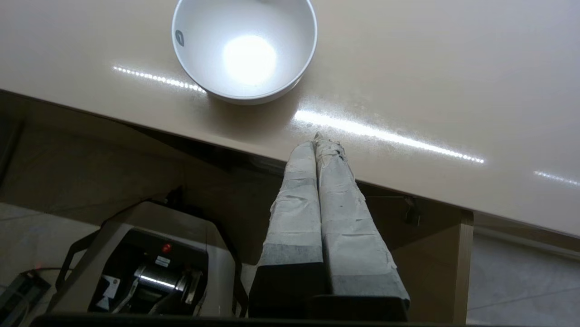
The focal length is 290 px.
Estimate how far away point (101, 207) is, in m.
1.221
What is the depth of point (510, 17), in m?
0.317
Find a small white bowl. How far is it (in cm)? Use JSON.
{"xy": [244, 40], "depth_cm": 28.3}
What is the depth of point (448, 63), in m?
0.307
